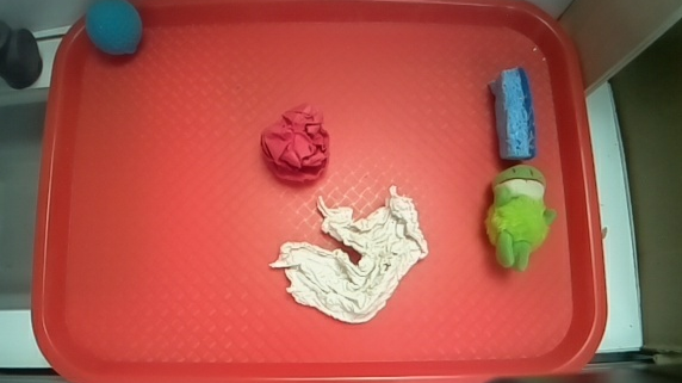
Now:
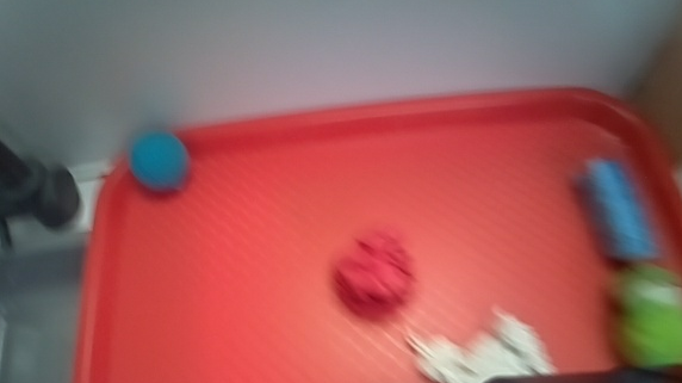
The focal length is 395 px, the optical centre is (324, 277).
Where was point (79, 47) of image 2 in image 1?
out of view
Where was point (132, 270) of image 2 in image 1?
[87, 126]
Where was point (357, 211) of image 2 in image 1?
[290, 90]
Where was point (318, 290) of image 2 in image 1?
[248, 157]
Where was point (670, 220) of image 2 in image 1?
[564, 130]
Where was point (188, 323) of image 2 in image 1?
[135, 177]
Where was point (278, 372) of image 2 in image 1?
[208, 223]
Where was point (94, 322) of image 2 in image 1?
[53, 169]
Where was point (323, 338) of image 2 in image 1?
[248, 198]
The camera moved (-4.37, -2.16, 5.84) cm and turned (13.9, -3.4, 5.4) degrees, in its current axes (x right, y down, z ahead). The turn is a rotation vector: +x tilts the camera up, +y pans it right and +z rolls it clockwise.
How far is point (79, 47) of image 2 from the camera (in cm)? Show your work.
Same point in image 1: out of view, so can't triangulate
Depth by eye ~ 27.2 cm
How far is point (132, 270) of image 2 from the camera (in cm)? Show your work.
Same point in image 1: (87, 126)
Lens distortion: too large to triangulate
Depth by eye ~ 29.7 cm
